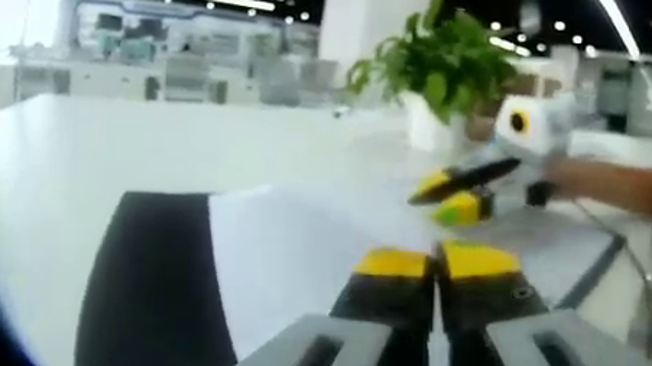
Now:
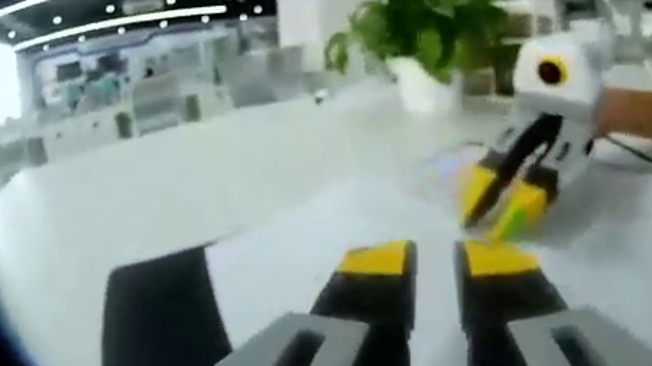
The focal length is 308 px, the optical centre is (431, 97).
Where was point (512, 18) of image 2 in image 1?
[520, 76]
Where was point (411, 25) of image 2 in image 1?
[427, 65]
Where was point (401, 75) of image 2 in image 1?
[409, 109]
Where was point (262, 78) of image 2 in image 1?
[293, 82]
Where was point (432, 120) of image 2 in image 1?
[428, 153]
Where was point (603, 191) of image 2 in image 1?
[538, 237]
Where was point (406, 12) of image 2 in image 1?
[426, 52]
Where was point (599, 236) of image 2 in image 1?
hidden
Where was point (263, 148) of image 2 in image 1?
[276, 141]
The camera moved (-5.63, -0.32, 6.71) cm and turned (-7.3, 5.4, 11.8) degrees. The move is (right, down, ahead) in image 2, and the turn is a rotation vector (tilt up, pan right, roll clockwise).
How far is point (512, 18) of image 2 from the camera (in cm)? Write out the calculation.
Same point in image 1: (520, 76)
Lens distortion: small
Without the rotation = (520, 76) rotated by (7.3, -5.4, -11.8) degrees = (481, 22)
Disparity in x = 481 - 512 = -31 px
Pixels from centre = 481 - 431 = 50 px
Depth = (focal length * move right - pixels from centre * move ahead) / disparity = (308 * (-5.63) - 50 * 6.71) / (-31) = (-1734.04 - 335.5) / (-31) = -2069.54 / (-31) = 66.8 cm
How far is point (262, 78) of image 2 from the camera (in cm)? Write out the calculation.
Same point in image 1: (293, 82)
Lens distortion: too large to triangulate
Depth by eye ≈ 205.2 cm
